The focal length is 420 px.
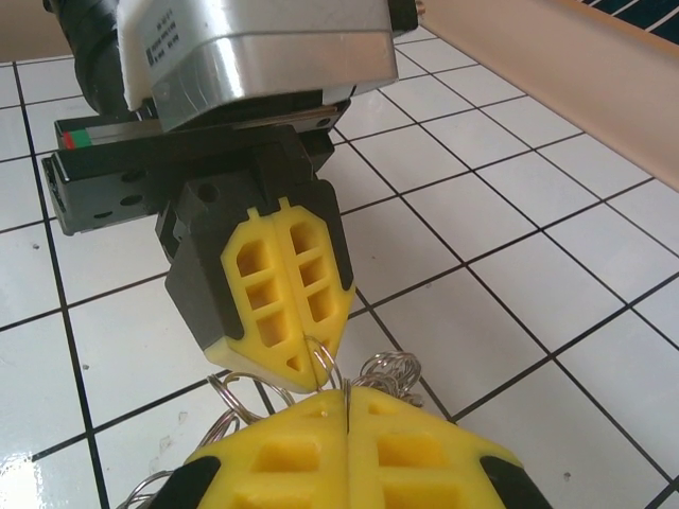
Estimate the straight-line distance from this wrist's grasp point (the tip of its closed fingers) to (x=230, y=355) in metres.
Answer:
0.049

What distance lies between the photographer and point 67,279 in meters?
0.316

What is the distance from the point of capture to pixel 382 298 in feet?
1.092

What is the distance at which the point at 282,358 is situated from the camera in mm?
133

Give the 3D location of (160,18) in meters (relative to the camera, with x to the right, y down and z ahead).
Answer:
(-0.040, -0.054, 0.093)

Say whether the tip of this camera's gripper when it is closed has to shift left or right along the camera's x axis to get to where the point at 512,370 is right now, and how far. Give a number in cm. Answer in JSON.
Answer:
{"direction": "right", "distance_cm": 12.4}

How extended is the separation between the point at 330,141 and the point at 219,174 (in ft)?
0.215

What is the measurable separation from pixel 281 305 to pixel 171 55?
0.246 feet

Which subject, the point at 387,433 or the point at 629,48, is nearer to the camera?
the point at 387,433

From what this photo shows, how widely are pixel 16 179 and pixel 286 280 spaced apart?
0.380 m

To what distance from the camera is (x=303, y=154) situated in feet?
0.468

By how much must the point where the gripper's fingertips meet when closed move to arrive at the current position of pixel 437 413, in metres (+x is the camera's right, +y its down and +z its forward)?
(0.063, 0.068, 0.183)

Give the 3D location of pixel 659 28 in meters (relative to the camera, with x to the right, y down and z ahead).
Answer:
(0.358, -0.258, 0.465)

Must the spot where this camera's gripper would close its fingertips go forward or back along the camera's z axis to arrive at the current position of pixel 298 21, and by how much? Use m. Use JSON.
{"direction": "back", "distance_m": 0.018}

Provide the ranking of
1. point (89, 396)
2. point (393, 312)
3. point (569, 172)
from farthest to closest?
point (569, 172) → point (393, 312) → point (89, 396)

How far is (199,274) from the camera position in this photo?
12.1cm

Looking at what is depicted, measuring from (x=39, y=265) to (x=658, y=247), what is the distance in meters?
0.549

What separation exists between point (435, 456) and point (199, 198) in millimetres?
97

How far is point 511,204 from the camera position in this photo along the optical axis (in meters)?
0.427

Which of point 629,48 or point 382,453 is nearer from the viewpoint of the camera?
point 382,453

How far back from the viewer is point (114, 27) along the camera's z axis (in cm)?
13.8

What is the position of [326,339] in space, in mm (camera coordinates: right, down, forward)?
(-4, 28, 143)

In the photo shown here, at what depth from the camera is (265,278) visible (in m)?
0.130

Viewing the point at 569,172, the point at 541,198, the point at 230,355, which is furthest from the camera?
the point at 569,172

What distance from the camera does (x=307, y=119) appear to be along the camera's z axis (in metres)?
0.150

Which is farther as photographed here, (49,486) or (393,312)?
(393,312)

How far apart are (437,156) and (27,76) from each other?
494 millimetres
